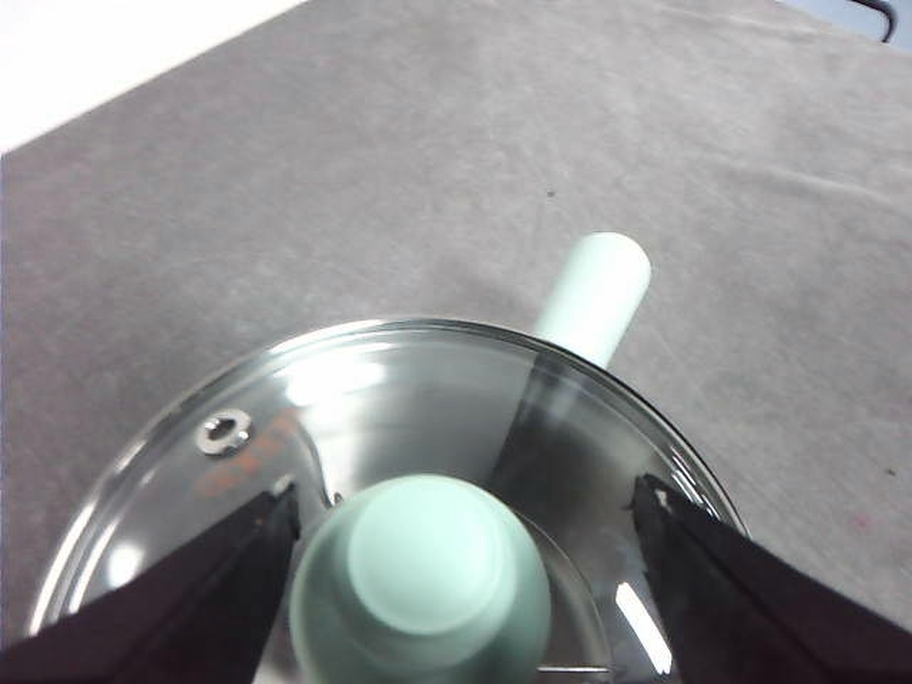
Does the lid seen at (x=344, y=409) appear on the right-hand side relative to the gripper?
No
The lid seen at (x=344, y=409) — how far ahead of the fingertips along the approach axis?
It's 44 millimeters.
